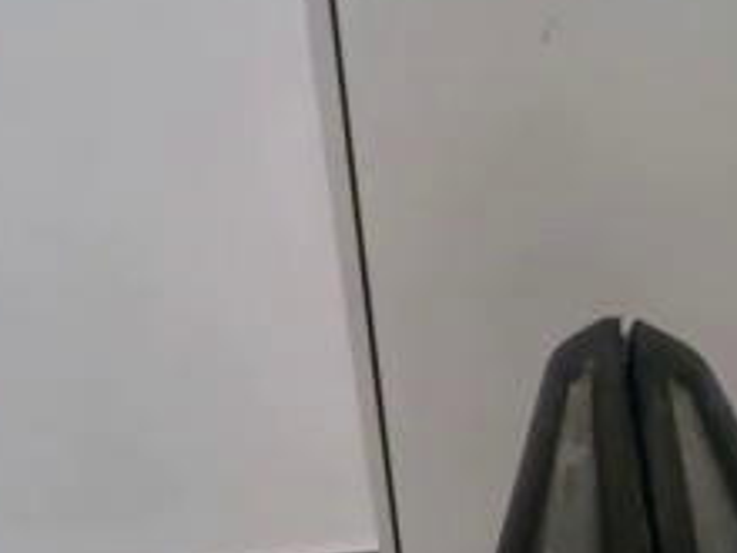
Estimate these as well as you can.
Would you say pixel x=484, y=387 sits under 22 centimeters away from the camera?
Nope.
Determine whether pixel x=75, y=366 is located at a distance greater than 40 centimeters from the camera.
Yep.
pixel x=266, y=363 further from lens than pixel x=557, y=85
Yep.
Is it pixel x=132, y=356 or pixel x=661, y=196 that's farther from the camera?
Pixel x=132, y=356.
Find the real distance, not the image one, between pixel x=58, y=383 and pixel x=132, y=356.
6.5 centimeters.
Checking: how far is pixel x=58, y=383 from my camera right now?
90.6 centimeters.
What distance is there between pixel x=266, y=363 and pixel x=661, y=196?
47.8 centimeters.
